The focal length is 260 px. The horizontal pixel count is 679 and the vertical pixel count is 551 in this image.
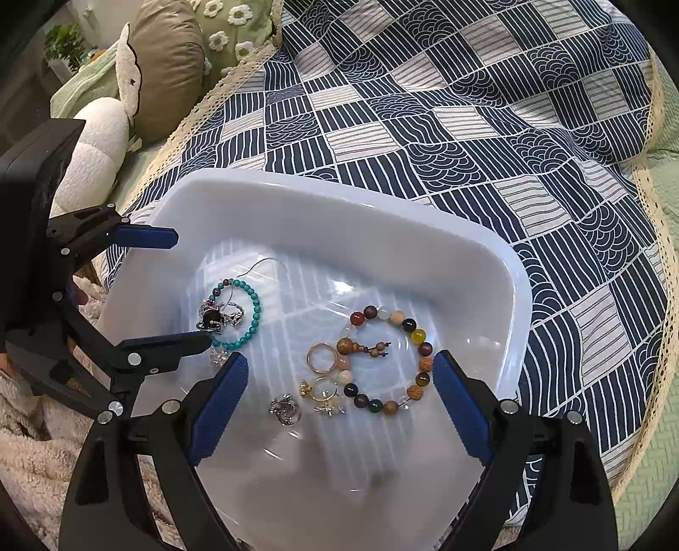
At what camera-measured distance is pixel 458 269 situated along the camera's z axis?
0.446ft

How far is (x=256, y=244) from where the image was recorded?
0.224m

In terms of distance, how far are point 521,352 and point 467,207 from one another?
6.10 inches

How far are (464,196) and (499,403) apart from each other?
0.199 m

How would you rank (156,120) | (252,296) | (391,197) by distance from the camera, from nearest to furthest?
(391,197), (252,296), (156,120)

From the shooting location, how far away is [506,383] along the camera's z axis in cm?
9.1

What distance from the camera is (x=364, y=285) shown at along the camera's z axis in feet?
0.635

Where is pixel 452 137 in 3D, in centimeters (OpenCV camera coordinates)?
(13.6, -17.1, 25.3)

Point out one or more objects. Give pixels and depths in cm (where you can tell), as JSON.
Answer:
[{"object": "translucent white tray", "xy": [297, 187], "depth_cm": 15.3}, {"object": "brown multicolour bead bracelet", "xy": [418, 339]}, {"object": "fluffy beige blanket", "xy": [26, 445]}, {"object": "turquoise bead bracelet", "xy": [255, 305]}, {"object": "silver ring", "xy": [287, 409]}, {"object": "white plush toy", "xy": [93, 144]}]

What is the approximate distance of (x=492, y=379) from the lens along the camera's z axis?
9.7 centimetres

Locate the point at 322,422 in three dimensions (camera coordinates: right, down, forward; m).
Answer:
(-0.010, 0.096, 0.160)

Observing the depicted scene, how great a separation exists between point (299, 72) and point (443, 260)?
0.487 meters

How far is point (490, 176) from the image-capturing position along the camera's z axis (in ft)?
0.724

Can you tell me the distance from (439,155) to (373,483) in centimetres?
30.4

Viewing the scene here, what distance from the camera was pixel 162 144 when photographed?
0.387 meters

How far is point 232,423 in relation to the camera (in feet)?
0.555

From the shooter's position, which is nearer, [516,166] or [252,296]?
[252,296]

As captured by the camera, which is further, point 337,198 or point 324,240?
point 324,240
